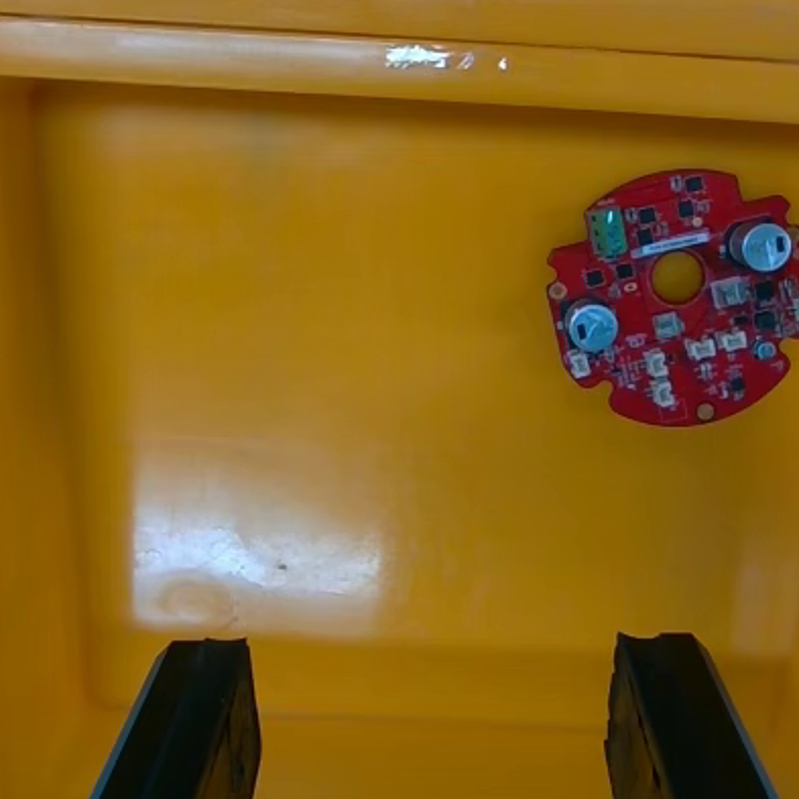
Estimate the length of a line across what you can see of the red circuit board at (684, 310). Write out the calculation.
Physical size ≈ 9.1 cm
Edges: (656, 175), (708, 422)
Size in the image = √((708 - 656)² + (422 - 175)²) = 252 px
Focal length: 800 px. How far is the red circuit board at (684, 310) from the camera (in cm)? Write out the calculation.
Depth = focal length × physical size / size in the image = 800 × 9.1 / 252 = 28.9 cm
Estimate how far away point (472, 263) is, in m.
0.287
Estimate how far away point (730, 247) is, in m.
0.273
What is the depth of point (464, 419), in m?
0.305
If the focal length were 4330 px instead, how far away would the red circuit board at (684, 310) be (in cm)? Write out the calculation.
Depth = focal length × physical size / size in the image = 4330 × 9.1 / 252 = 156.4 cm
